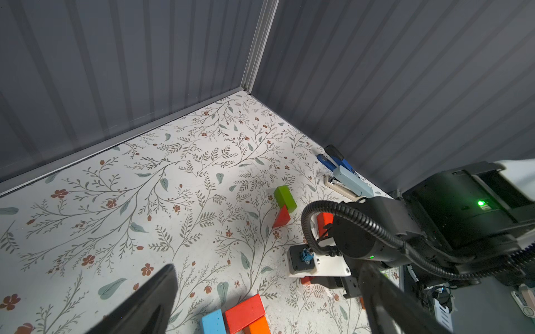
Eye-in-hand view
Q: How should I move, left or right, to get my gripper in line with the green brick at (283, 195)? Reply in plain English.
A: right
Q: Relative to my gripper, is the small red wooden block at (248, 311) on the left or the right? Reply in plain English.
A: The answer is left.
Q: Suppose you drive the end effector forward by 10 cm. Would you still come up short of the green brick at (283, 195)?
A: yes
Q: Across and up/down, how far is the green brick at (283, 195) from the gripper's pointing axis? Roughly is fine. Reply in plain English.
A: You'd move 4 cm right and 18 cm down.
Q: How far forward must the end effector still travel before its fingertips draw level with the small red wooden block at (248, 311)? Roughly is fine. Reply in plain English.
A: It's 10 cm.
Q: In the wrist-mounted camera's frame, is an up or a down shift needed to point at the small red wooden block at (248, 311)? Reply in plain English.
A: Down.
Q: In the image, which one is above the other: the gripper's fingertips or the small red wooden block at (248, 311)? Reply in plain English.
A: The gripper's fingertips appear above the small red wooden block at (248, 311) in the image.
